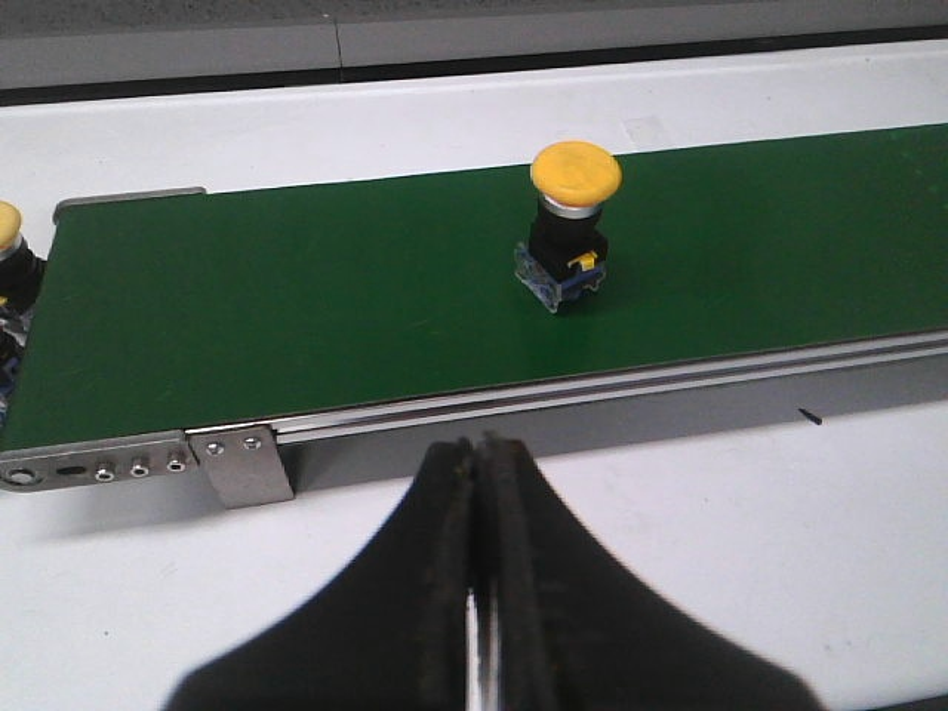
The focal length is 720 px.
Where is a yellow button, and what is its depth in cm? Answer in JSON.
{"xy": [578, 174], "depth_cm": 29.6}
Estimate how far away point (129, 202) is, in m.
0.391
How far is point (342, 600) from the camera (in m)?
0.072
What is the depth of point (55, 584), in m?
0.334
